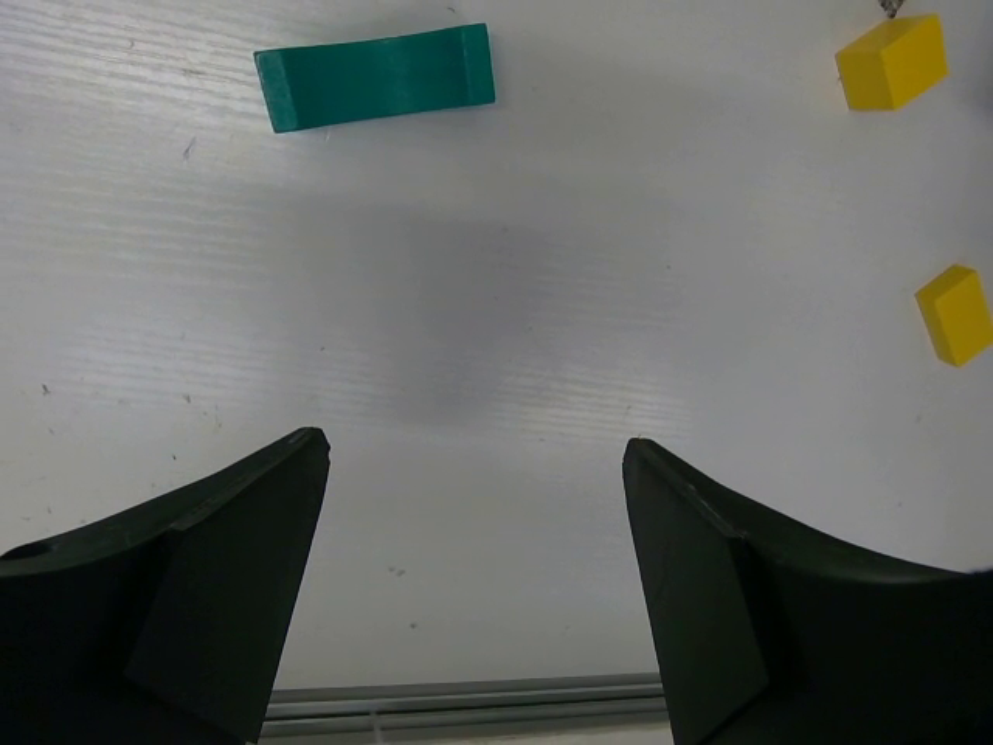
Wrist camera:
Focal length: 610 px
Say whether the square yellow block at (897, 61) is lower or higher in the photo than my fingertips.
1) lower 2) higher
2) higher
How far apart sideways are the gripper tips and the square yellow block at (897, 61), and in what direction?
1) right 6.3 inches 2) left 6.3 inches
1) right 6.3 inches
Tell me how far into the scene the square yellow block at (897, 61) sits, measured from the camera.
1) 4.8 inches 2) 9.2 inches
2) 9.2 inches
